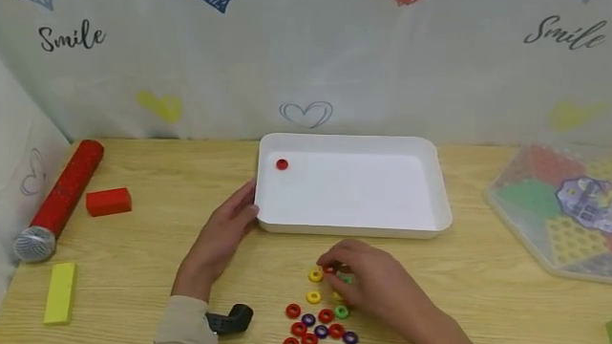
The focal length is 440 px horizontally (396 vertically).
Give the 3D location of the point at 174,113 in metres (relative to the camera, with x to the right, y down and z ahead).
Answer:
(-0.211, -0.104, 0.696)

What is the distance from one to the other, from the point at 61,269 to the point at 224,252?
0.225 meters

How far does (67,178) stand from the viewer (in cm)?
62.6

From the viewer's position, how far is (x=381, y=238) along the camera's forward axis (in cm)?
63.6

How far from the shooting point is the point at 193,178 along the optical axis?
2.268ft

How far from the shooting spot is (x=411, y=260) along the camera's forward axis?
616mm

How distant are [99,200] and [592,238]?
2.295 feet

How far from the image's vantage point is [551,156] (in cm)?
75.3

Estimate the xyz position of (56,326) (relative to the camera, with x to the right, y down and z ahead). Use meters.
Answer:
(-0.312, 0.215, 0.511)

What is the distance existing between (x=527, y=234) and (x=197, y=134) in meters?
0.528

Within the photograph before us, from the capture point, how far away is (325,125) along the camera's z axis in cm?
72.2

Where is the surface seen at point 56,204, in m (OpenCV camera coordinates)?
(-0.361, 0.051, 0.600)

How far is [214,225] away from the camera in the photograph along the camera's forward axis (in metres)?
0.547

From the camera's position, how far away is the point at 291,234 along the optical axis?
625 millimetres

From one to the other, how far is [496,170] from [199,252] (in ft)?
1.593

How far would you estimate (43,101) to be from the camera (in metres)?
0.646
